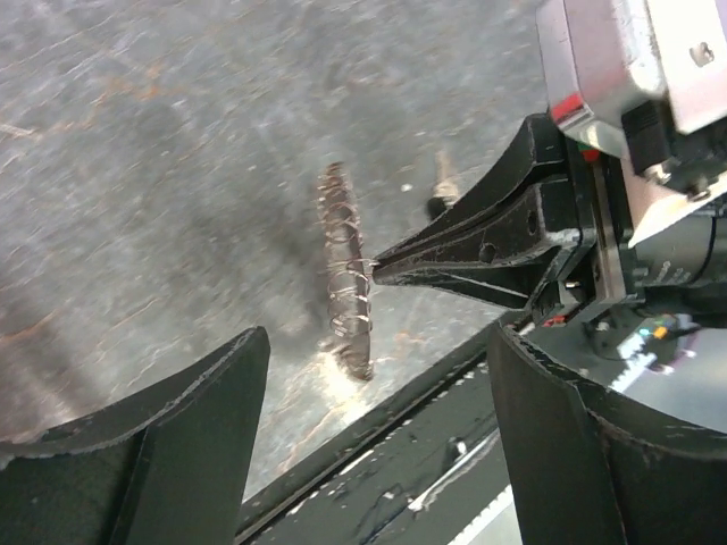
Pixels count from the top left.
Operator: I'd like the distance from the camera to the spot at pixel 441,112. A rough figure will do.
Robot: Roughly 18 in from the viewpoint.
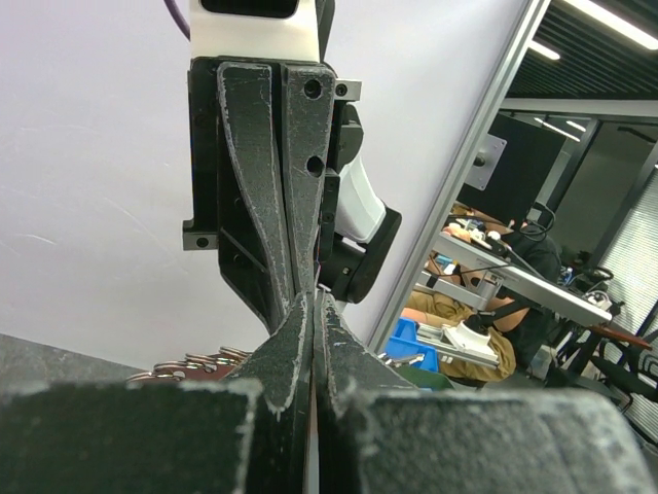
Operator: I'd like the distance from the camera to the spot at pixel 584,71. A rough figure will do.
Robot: Roughly 178 in from the viewpoint.
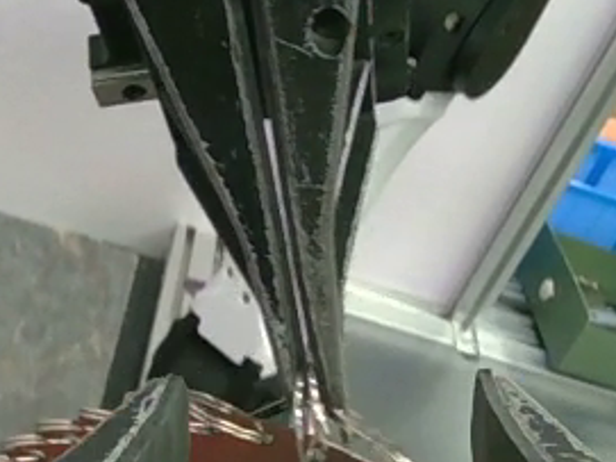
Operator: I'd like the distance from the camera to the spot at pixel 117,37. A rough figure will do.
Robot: Roughly 9 in from the viewpoint.
